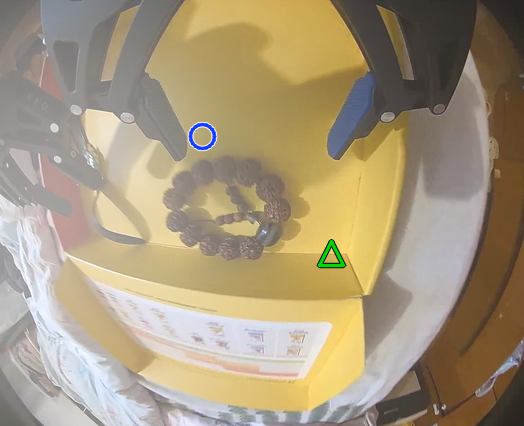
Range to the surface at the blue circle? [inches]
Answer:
5.7 inches
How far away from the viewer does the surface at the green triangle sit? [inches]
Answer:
6.8 inches
